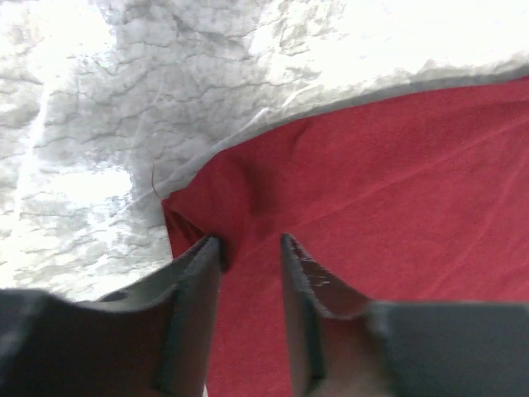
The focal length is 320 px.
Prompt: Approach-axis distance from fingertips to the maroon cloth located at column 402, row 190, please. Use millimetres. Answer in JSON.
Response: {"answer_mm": 49}

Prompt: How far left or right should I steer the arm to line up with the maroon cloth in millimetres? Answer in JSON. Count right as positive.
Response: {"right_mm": 90}

